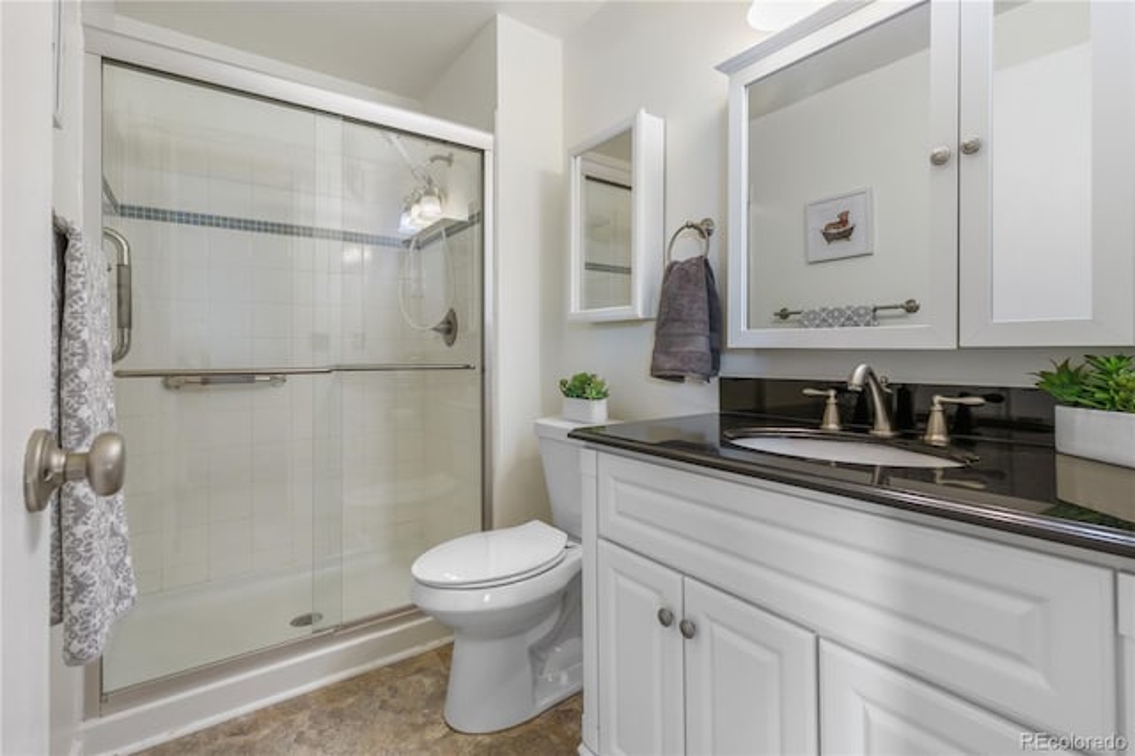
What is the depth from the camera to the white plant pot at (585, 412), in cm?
175.1
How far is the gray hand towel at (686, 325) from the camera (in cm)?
148.3
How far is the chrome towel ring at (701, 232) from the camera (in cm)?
156.5
